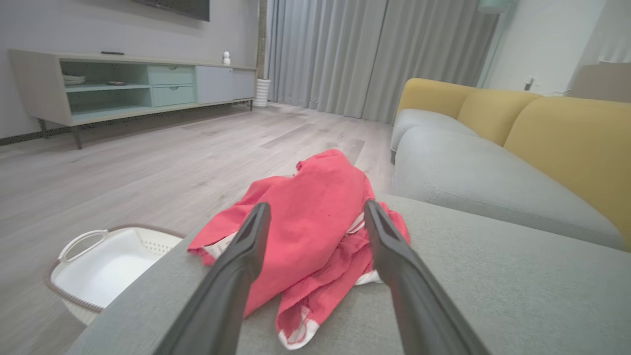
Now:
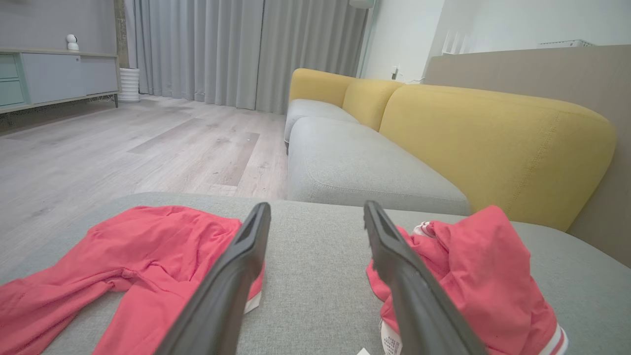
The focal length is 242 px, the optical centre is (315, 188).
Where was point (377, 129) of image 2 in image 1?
[502, 144]
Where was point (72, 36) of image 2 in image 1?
[227, 53]
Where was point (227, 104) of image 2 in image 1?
[336, 112]
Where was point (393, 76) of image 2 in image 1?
[527, 86]
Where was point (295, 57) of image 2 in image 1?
[409, 67]
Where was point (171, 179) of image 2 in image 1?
[291, 172]
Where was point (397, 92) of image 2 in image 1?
[531, 105]
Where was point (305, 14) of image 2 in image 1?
[426, 24]
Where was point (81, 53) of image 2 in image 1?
[233, 67]
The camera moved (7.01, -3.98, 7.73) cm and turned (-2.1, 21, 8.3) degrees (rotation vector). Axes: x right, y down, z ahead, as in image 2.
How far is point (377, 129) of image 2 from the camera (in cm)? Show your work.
In image 1: (502, 144)
Lens distortion: small
With the camera's turn undone = (502, 144) rotated by (2.1, -21, -8.3) degrees = (382, 127)
Shift in x = 382 - 377 = 5 px, too small to triangulate
Estimated depth ≈ 175.4 cm
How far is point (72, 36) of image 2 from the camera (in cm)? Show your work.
In image 1: (227, 53)
Lens distortion: too large to triangulate
Estimated depth ≈ 205.6 cm
